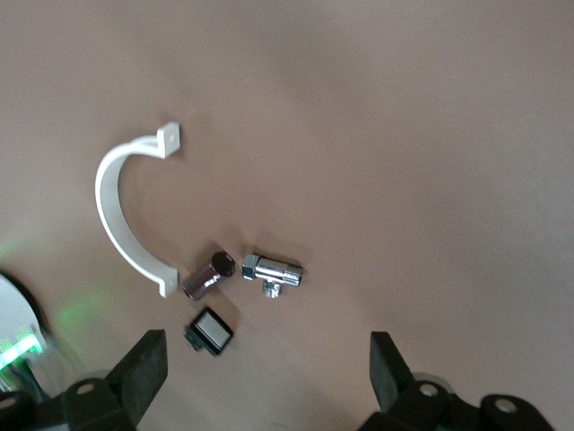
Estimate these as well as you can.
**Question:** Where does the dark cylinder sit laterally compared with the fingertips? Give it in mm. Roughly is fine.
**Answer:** left by 75

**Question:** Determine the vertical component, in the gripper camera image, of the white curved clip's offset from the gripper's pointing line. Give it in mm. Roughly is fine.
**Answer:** up by 45

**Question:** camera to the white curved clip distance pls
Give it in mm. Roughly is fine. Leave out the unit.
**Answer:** 400

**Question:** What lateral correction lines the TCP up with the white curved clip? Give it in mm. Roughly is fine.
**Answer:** left by 185

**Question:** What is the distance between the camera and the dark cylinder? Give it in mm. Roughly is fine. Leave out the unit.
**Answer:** 361

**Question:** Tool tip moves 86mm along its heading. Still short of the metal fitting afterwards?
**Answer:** yep

